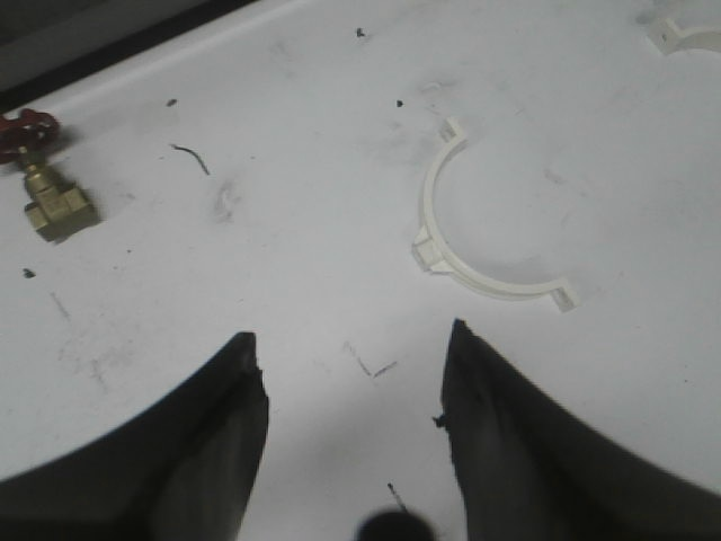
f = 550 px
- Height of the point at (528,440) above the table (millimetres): 268
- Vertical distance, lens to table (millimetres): 351
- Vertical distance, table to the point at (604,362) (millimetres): 0
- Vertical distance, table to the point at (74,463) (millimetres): 273
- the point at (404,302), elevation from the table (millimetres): 0
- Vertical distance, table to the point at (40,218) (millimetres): 23
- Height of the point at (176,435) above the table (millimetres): 267
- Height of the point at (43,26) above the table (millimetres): 51
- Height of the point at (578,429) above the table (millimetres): 267
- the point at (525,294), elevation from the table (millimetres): 15
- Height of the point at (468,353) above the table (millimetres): 242
